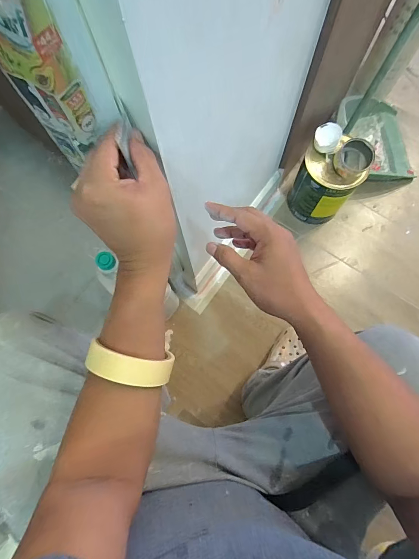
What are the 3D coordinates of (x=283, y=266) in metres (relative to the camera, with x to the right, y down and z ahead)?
(0.077, -0.013, 0.307)

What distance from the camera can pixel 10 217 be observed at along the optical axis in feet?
3.271

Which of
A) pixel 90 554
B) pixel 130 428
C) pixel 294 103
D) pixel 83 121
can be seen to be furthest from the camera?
pixel 294 103

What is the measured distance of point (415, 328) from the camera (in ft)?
2.725

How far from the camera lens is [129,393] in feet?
0.941

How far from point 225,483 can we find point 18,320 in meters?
0.342

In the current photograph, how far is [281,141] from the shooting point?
723 millimetres

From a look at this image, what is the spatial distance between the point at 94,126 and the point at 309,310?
270 millimetres

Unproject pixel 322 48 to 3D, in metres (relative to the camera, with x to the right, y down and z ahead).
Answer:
(0.206, -0.420, 0.541)

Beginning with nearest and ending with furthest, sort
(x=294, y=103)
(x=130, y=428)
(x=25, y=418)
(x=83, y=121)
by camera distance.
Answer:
(x=83, y=121) < (x=130, y=428) < (x=25, y=418) < (x=294, y=103)

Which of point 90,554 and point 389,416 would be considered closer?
point 90,554

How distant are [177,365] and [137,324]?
0.590 m

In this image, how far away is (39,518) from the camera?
0.786 ft

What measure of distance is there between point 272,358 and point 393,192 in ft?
2.194

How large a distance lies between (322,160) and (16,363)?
0.773 m

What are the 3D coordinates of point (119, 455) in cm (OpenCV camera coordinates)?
(-8.3, 16.2, 27.3)

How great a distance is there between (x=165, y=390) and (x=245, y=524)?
1.754 feet

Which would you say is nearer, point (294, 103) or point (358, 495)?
point (358, 495)

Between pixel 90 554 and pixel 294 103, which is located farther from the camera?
pixel 294 103

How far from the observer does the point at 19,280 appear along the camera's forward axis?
808 mm

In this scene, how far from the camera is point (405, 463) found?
285 millimetres

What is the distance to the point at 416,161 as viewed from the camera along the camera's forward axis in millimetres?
984

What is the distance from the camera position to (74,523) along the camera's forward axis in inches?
8.86
